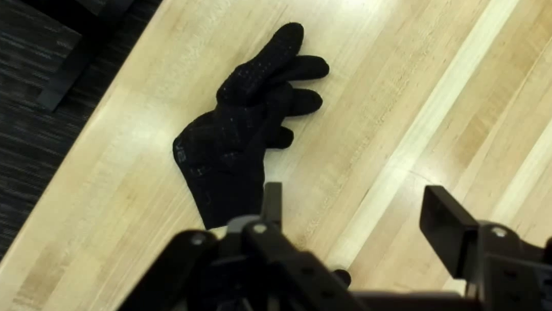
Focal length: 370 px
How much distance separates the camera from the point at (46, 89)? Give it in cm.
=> Approximately 118.3cm.
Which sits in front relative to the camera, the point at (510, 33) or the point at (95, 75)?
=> The point at (510, 33) sits closer.
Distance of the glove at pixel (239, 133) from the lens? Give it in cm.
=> About 30.4cm.
